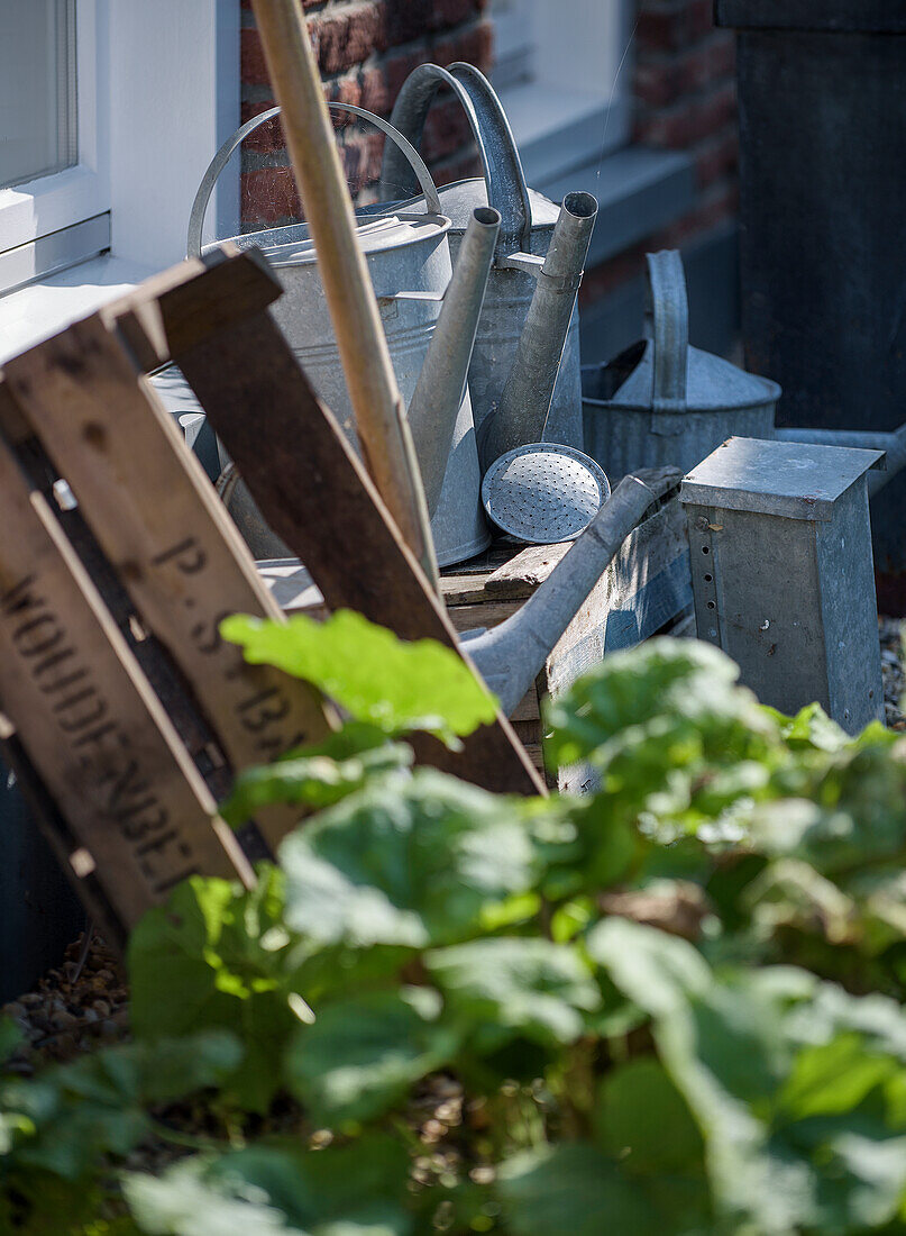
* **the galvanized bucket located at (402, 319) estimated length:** 0.5 m
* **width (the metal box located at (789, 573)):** 0.2 m
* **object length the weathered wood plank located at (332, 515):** 0.5 m
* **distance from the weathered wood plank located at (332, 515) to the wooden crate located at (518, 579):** 0.5 m
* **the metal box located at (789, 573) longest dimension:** 0.3 m
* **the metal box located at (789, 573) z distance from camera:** 2.1 m
